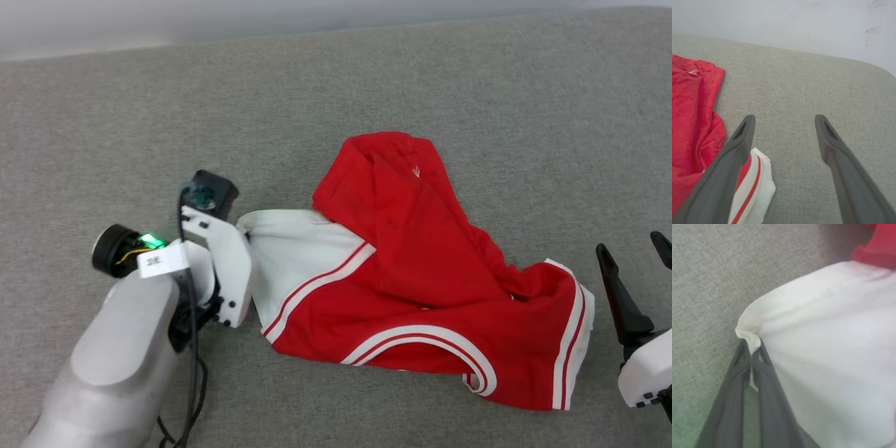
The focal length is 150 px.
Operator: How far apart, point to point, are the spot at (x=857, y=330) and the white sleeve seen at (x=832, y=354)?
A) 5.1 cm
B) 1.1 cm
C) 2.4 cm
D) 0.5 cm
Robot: C)
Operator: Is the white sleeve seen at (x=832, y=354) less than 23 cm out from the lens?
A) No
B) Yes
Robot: B)
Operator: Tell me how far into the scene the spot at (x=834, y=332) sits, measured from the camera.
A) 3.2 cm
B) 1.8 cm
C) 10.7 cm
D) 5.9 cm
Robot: C)
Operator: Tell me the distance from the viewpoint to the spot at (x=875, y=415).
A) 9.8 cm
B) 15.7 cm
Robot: A)
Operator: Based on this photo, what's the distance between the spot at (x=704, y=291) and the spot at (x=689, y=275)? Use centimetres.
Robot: 1.7 cm
